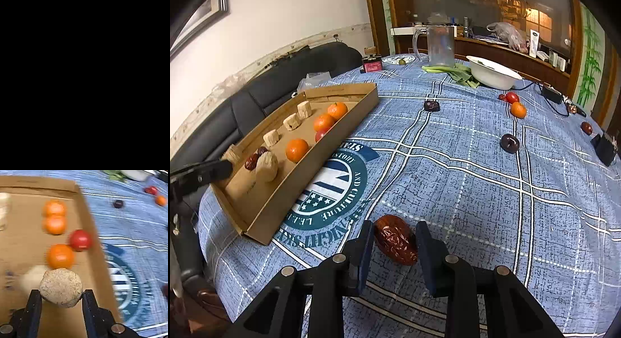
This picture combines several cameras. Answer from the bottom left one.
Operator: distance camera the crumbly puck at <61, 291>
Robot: The depth is 11.4 centimeters.
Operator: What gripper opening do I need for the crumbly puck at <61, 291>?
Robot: Around 2.9 centimeters across.
